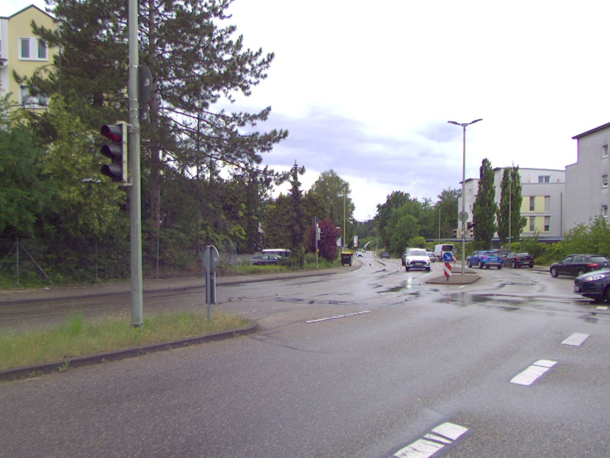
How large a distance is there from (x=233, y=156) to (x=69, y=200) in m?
7.30

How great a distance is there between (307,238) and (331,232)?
206 cm

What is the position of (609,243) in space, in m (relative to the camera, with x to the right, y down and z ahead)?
(21.58, 1.00, 36.48)

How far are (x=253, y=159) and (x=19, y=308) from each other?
34.2ft

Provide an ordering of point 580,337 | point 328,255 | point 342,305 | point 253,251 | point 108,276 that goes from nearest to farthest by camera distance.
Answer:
point 580,337 < point 342,305 < point 108,276 < point 328,255 < point 253,251

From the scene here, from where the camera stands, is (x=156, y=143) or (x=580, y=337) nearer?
(x=580, y=337)

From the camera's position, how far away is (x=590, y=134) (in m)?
49.4

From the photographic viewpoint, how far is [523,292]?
58.4 ft

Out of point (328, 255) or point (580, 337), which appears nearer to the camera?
point (580, 337)

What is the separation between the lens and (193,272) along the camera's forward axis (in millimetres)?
22458

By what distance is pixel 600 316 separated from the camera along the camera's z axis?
459 inches

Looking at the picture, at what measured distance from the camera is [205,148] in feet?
66.1

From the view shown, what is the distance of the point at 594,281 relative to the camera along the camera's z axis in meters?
15.0

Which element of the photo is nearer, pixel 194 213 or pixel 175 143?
pixel 175 143

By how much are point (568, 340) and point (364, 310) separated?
15.5 ft

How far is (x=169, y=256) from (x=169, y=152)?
5.06m

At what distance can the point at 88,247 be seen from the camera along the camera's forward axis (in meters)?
17.6

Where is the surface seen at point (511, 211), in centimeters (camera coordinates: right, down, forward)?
(2382, -193, 5864)

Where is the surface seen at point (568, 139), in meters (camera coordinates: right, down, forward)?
(27.28, -8.97, 53.31)

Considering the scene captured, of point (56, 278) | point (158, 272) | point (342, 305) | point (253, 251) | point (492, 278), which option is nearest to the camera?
point (342, 305)

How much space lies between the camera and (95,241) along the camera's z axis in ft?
58.6

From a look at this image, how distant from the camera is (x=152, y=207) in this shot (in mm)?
21352

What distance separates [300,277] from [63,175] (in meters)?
14.6
